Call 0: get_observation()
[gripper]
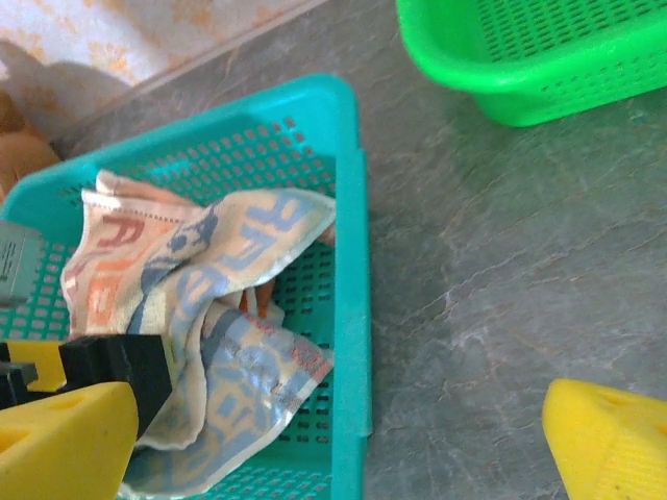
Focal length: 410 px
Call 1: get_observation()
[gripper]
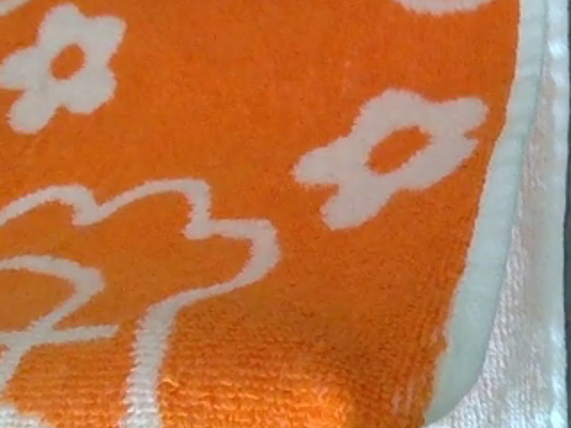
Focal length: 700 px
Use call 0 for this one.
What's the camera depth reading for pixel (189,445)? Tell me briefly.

About 0.264 metres.

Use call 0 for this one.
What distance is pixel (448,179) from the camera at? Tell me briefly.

Estimated at 0.303 metres.

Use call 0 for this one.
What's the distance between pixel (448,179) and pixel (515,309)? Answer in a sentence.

I'd say 0.106 metres.

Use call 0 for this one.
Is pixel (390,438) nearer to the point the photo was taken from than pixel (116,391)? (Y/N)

N

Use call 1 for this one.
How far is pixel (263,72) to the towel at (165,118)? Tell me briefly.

Just about 0.034 metres.

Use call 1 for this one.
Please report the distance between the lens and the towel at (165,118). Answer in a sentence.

The depth is 0.218 metres.

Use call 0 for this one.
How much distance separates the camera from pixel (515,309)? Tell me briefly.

About 0.254 metres from the camera.

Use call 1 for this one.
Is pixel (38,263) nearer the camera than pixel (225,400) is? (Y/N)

N

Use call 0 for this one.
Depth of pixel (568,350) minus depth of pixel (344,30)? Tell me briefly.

-0.170 metres, approximately.

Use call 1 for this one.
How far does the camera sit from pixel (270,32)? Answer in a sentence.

I'd say 0.211 metres.

